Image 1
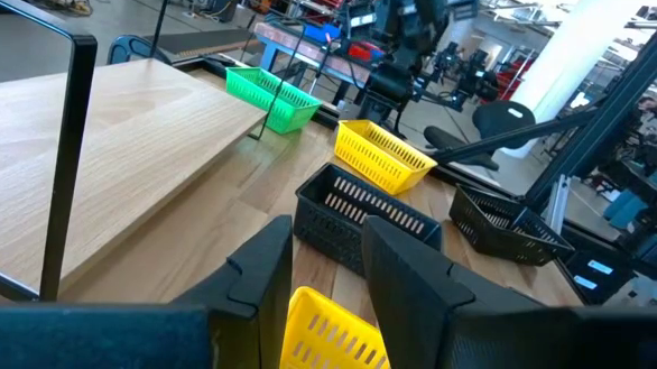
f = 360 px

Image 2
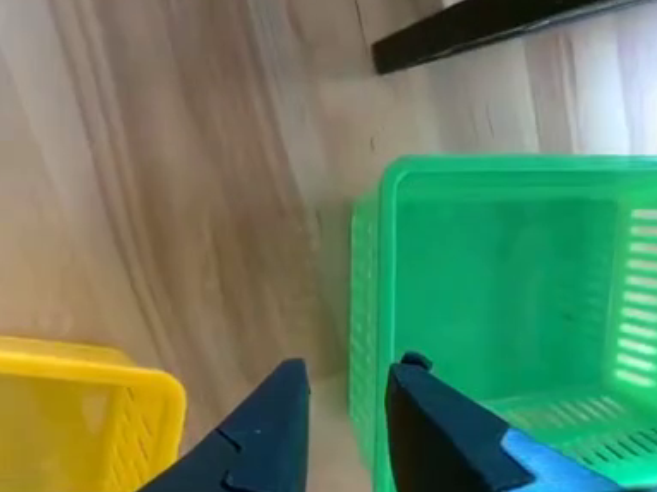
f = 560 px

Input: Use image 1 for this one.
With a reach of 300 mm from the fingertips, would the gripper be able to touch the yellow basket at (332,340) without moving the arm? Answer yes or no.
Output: yes
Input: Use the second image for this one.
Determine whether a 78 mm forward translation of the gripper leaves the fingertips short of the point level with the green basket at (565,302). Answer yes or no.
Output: yes
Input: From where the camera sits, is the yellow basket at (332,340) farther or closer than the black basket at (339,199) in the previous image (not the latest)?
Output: closer
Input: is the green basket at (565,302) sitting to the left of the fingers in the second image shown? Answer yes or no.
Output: no
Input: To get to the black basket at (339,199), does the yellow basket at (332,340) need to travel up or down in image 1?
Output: up
